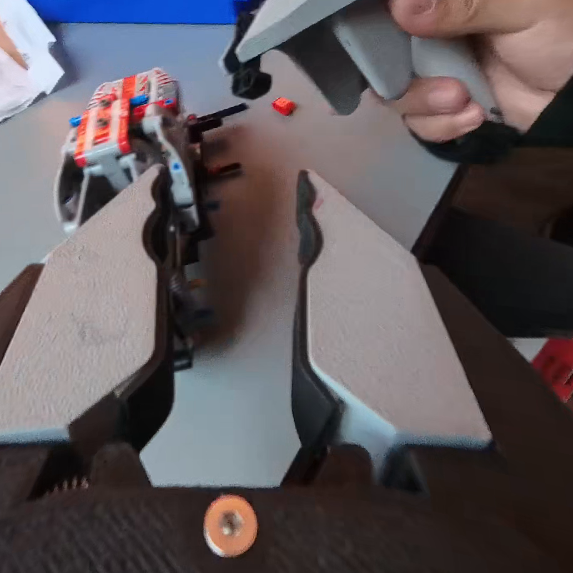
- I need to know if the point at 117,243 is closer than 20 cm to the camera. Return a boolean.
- True
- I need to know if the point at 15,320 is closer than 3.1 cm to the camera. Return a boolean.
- False
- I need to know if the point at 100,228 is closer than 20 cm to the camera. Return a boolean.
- True
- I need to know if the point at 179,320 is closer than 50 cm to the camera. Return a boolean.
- True
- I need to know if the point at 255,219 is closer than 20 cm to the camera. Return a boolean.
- False
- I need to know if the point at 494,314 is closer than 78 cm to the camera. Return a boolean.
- True
